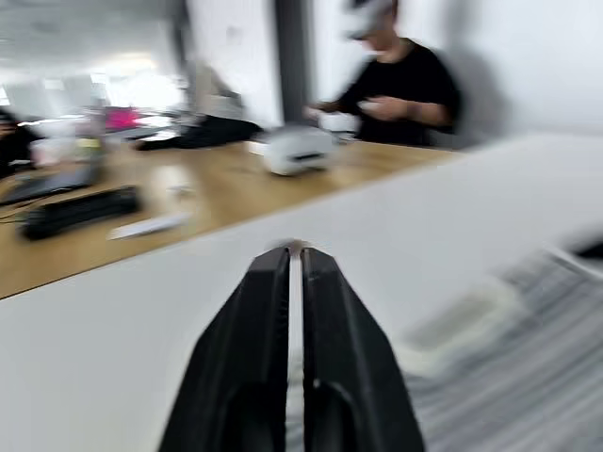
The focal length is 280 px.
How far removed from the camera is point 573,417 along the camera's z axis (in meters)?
0.155

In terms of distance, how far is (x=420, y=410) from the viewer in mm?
173

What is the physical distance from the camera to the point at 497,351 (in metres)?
0.201

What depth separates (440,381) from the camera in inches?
7.38

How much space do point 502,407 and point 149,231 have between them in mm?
524

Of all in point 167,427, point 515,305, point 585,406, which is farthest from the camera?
point 515,305

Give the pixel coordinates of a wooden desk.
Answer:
(146, 196)

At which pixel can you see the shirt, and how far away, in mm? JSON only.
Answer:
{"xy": [528, 378], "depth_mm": 180}

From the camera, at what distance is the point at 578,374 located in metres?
0.177

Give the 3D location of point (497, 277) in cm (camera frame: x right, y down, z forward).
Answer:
(18.3, 3.3, 27.4)

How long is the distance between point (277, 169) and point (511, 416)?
2.050ft

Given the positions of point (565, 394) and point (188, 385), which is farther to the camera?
point (565, 394)

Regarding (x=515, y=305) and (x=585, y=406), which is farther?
(x=515, y=305)

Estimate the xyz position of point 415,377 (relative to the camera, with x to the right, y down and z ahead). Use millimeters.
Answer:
(74, 91, 193)

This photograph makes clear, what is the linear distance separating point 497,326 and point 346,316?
8.47 inches

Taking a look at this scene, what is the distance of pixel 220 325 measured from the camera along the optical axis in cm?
6.1

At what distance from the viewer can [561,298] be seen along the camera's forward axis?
238mm

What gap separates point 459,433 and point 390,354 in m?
0.148

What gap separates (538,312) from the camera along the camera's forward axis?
0.746 feet
